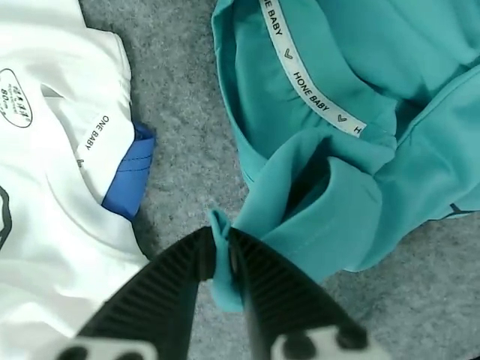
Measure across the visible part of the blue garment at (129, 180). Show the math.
Real size ≈ 5.3 cm
Edges: (117, 213), (150, 130)
Size in the image = sqrt((150 - 117)^2 + (213 - 130)^2) = 89 px
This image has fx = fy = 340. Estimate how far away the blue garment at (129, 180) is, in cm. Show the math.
Distance from the camera = focal length * real size / size in the image = 340 * 5.3 / 89 = 20.2 cm
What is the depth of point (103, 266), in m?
0.19
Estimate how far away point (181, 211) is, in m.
0.22
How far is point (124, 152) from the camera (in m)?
0.19
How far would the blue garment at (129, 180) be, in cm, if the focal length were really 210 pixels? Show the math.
Distance from the camera = focal length * real size / size in the image = 210 * 5.3 / 89 = 12.5 cm
